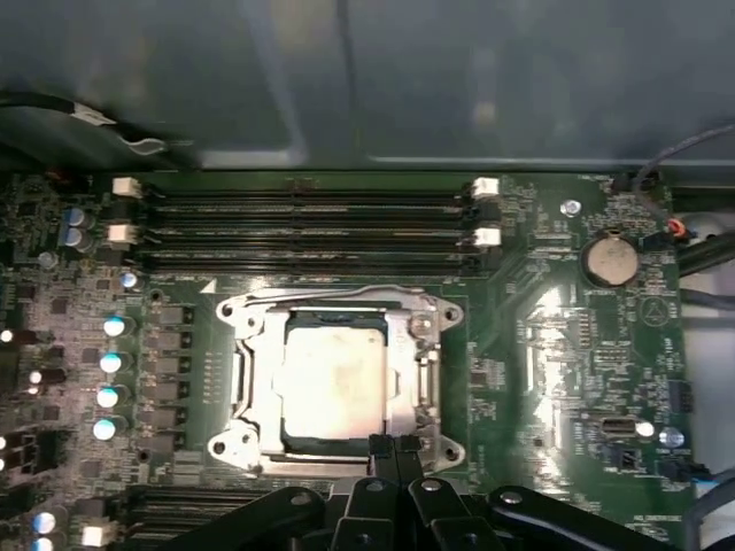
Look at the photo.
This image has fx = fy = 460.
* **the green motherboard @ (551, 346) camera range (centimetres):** 19
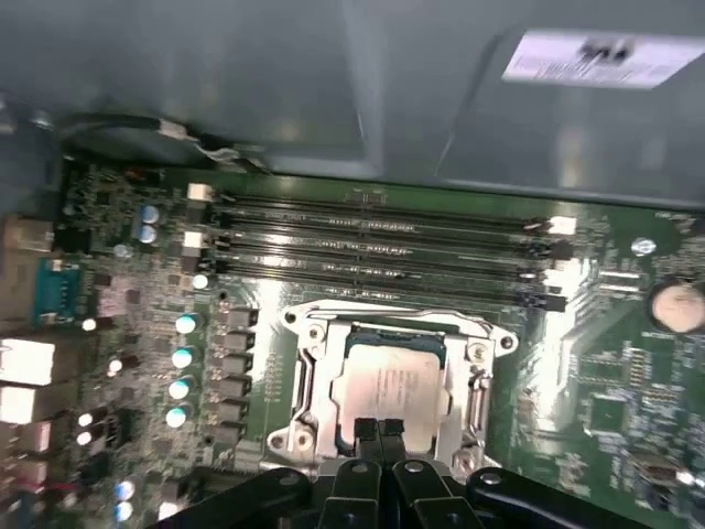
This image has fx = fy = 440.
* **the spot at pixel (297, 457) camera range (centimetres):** 19
